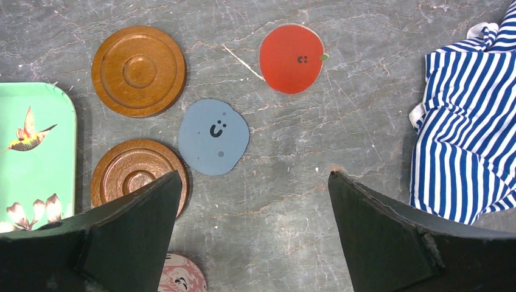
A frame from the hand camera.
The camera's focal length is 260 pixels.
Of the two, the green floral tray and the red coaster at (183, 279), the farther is the green floral tray.
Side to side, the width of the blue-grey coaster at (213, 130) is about 8.1cm.
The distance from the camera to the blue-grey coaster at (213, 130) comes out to 30.8cm.
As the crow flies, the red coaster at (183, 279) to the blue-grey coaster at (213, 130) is 15.8cm.
